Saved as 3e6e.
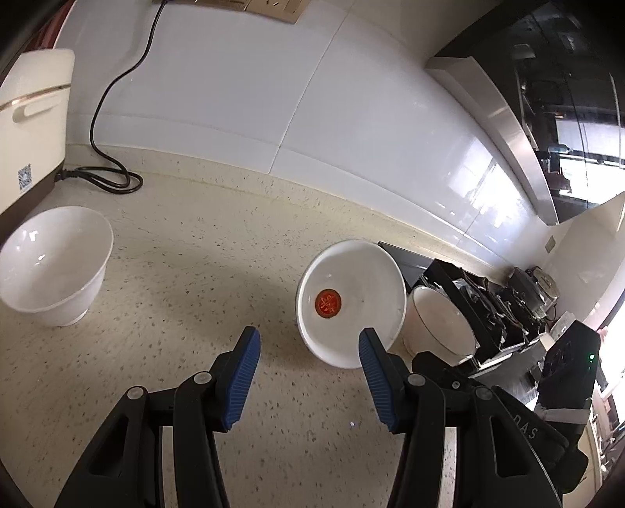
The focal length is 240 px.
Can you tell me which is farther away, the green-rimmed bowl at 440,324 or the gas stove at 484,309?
the gas stove
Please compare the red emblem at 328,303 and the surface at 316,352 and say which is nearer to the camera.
the surface at 316,352
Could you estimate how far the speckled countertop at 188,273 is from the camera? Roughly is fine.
214 mm
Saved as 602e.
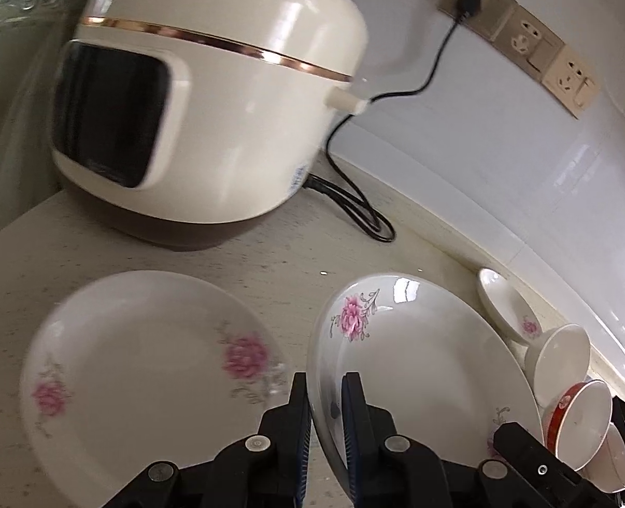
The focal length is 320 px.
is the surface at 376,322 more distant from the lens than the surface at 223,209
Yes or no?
no
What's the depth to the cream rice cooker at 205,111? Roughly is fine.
143 mm
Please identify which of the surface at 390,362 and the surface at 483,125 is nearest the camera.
the surface at 390,362
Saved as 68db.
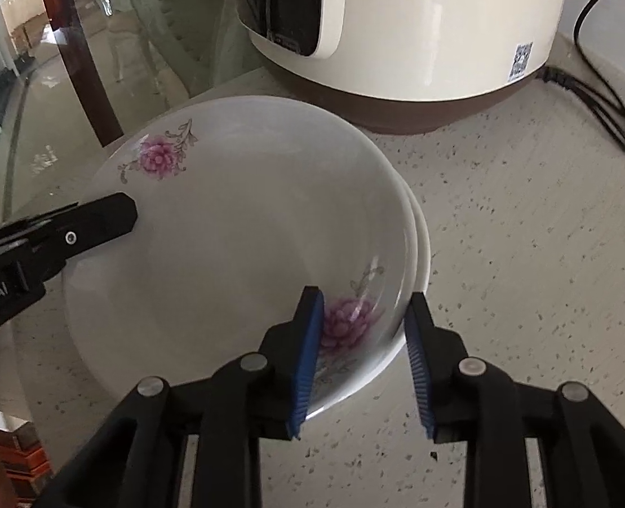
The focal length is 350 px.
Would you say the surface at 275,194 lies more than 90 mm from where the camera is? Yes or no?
yes
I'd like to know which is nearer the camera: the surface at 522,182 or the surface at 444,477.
the surface at 444,477
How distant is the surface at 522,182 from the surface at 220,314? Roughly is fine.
198 mm
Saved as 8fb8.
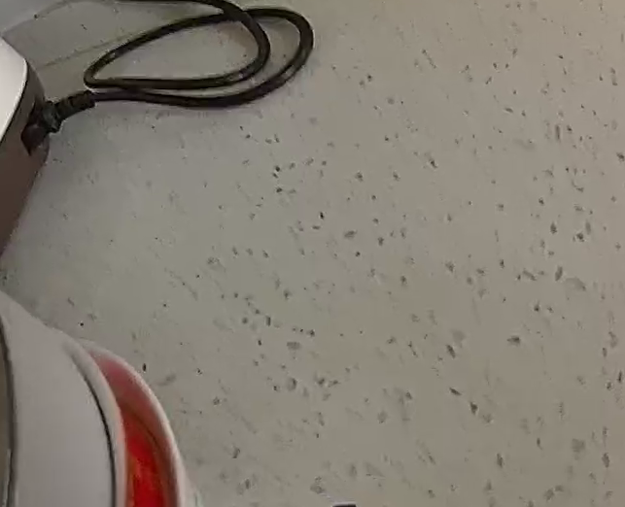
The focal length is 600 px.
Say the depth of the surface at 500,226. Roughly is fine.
179 mm
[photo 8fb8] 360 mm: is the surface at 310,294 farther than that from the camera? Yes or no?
no
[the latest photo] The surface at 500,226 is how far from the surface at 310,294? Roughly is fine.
65 mm
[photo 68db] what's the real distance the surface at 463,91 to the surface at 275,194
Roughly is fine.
126 mm
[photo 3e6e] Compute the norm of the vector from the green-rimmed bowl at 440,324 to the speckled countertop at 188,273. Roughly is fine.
291 mm
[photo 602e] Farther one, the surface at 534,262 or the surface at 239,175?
the surface at 534,262
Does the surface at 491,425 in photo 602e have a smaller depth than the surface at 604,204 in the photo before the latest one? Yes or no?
yes
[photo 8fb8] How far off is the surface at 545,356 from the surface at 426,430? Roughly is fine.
39 mm
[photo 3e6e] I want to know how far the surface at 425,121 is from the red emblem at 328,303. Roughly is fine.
417 mm
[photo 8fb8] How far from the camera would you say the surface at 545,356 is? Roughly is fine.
152 mm
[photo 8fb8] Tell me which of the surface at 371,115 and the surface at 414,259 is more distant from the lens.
the surface at 371,115
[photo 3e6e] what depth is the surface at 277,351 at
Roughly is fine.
194 mm
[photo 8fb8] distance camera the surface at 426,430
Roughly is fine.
153 mm
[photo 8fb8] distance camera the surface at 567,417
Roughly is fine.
141 mm
